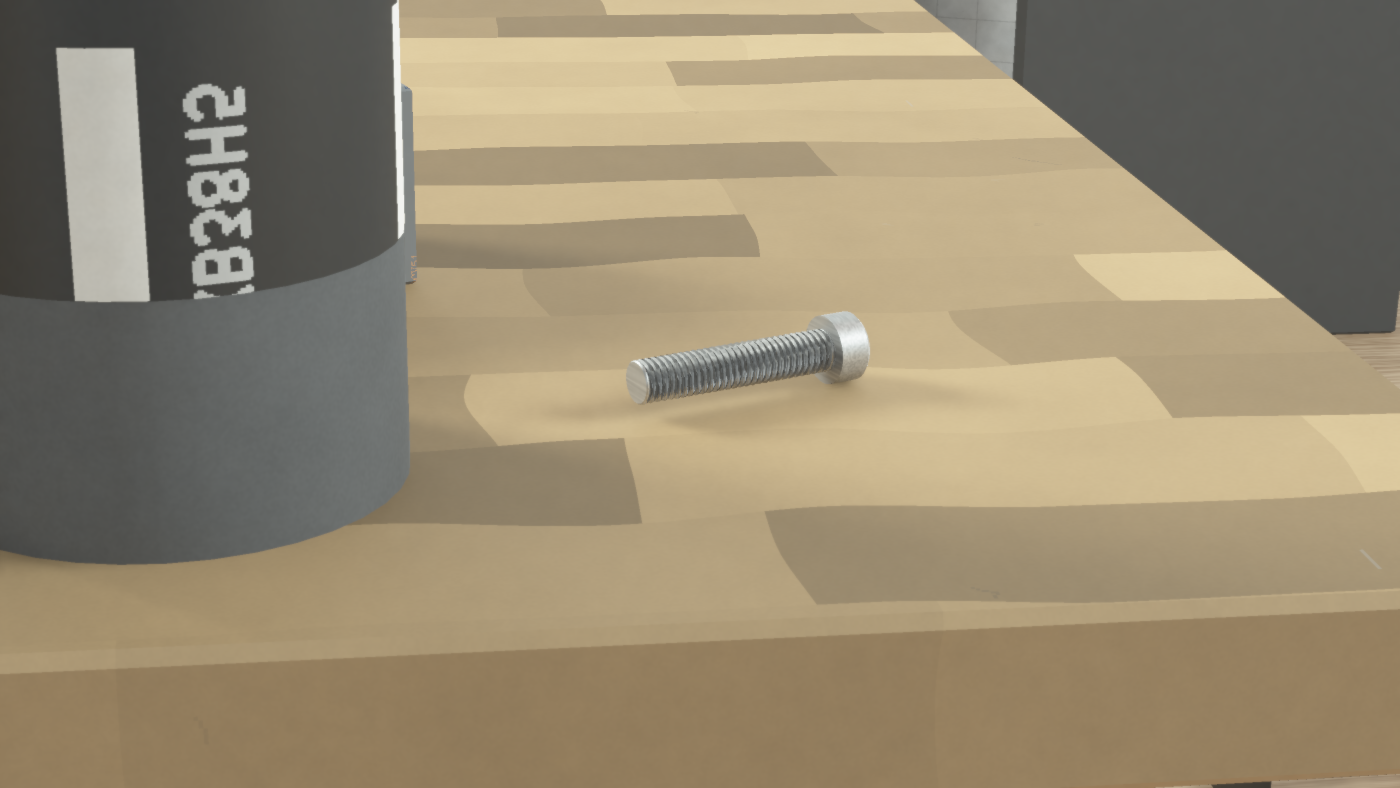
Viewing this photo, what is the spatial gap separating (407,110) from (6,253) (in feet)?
0.480

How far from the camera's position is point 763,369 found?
16.53 inches

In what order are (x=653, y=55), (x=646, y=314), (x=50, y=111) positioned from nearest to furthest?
(x=50, y=111), (x=646, y=314), (x=653, y=55)

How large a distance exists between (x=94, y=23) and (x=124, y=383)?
0.169 ft

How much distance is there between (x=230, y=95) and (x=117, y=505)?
62mm

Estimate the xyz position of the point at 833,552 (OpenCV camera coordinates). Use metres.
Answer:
(0.020, 0.024, 0.359)

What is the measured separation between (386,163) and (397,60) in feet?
0.053

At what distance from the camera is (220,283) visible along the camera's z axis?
34.0 centimetres

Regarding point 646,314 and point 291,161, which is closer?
point 291,161

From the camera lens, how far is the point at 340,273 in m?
0.353

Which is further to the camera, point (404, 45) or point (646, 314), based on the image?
point (404, 45)

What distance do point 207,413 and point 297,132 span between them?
42mm

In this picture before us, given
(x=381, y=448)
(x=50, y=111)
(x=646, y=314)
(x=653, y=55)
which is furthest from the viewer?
(x=653, y=55)

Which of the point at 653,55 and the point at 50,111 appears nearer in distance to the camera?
the point at 50,111

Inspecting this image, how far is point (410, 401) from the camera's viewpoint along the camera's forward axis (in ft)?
1.375

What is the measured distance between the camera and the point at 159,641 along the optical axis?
326 mm

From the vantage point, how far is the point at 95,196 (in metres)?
0.332

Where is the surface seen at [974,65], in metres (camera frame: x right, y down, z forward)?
(0.080, -0.096, 0.702)

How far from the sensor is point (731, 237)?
522 mm

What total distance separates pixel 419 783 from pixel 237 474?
0.175 ft

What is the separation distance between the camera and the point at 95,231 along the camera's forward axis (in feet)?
1.094

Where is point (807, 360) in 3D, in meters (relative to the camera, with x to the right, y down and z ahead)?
(0.019, -0.006, 0.424)

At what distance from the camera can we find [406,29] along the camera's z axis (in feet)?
2.432
